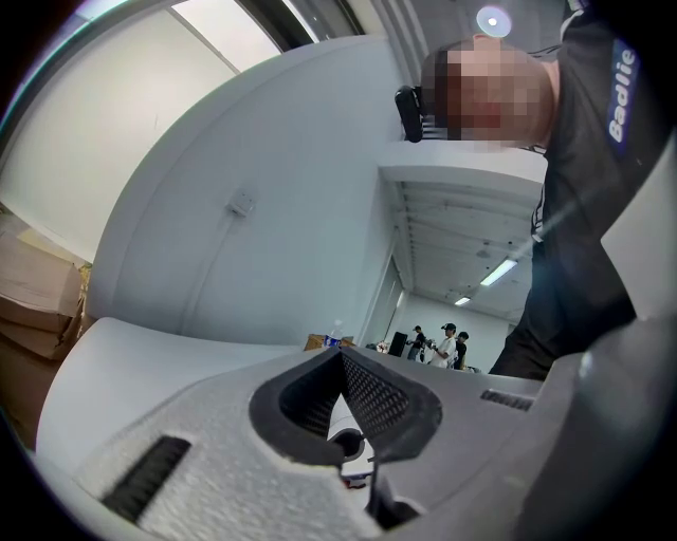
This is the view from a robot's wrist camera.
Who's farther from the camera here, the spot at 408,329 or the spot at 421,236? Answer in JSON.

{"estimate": "spot at 408,329"}

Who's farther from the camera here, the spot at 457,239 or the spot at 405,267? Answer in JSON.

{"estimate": "spot at 405,267"}

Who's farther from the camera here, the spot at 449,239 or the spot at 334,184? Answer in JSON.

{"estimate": "spot at 449,239"}

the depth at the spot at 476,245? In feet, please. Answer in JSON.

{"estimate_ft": 6.5}

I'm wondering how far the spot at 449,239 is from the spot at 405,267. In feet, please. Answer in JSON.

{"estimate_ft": 4.3}

